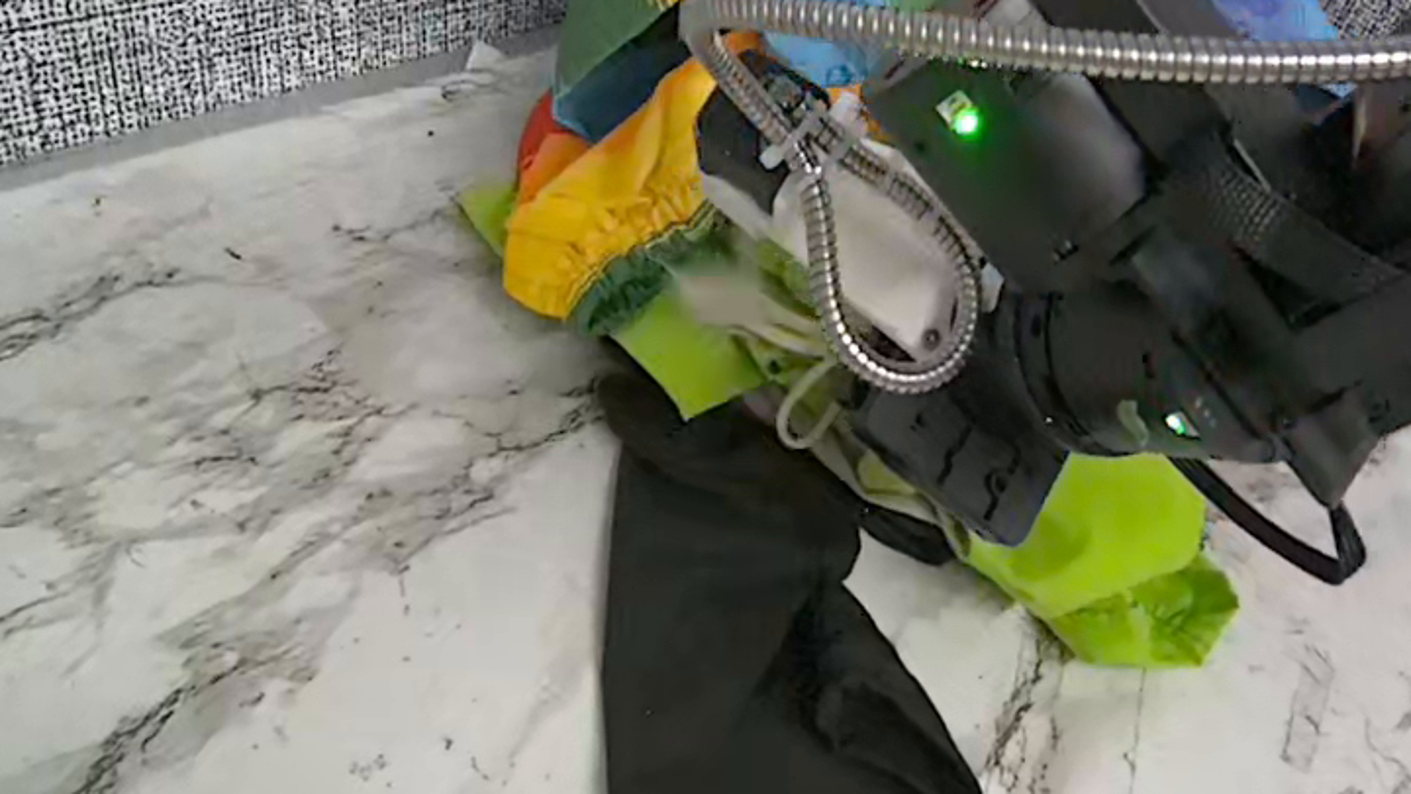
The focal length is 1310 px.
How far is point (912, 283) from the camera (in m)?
0.36
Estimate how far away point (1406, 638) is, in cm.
53.7
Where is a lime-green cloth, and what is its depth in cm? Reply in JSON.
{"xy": [1118, 538], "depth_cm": 45.2}
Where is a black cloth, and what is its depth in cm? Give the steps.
Pixel: (765, 793)
Edge pixels: (601, 747), (921, 687)
Size in the image = sqrt((921 - 601)**2 + (747 - 687)**2) = 326 px
True size ~ 10.4 cm
Depth = focal length * true size / size in the image = 1310 * 10.4 / 326 = 41.8 cm
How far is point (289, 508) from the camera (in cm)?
42.9
